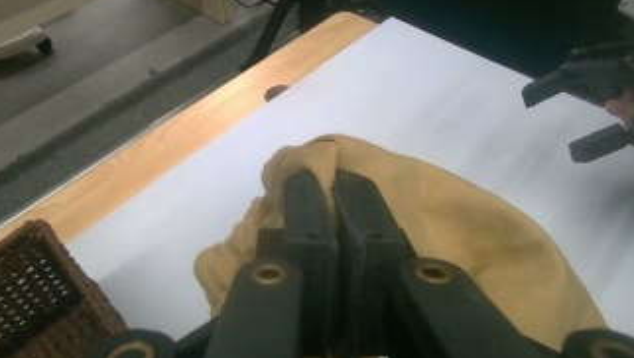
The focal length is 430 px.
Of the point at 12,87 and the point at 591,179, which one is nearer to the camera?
the point at 591,179

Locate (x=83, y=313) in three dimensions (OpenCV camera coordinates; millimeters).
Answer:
(-227, 131, 395)

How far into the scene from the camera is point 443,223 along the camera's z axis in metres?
0.142

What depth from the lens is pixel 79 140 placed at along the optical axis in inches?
54.92

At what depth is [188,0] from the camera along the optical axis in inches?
73.49

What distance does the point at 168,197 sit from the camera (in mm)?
494

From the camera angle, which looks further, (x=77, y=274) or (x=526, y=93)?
(x=526, y=93)

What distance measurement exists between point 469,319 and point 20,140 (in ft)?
5.448

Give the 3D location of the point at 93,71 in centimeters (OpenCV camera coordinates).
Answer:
(-87.0, -41.8, 158.9)

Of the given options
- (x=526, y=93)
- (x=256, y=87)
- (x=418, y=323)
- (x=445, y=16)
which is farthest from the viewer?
(x=445, y=16)

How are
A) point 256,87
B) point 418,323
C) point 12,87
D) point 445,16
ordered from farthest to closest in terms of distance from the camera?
point 12,87 > point 445,16 > point 256,87 > point 418,323

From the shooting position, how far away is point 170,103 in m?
1.515

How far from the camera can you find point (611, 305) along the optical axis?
427 mm

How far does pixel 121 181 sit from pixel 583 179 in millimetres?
561

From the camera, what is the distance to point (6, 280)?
336mm

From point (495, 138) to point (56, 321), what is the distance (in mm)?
541

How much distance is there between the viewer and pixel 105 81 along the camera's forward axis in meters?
1.551

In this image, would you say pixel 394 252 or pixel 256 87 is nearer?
pixel 394 252

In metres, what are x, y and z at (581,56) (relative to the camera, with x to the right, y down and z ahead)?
(0.264, -0.124, 0.451)

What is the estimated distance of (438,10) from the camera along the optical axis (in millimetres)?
1438

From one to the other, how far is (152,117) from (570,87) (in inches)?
52.15

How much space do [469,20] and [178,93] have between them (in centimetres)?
101.5

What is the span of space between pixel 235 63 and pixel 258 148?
1.221 m
